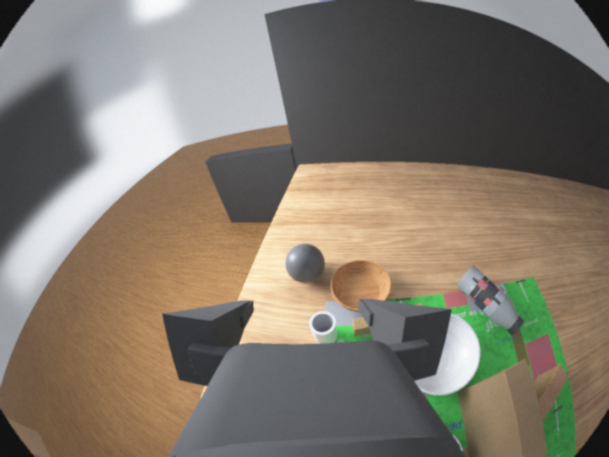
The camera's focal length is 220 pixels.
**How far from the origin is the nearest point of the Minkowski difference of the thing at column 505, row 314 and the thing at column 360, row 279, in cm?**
11.7

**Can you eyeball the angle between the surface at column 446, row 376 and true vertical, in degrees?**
56

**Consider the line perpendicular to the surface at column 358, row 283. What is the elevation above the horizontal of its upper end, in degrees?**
90

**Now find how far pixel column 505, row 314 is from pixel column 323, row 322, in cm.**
27.7

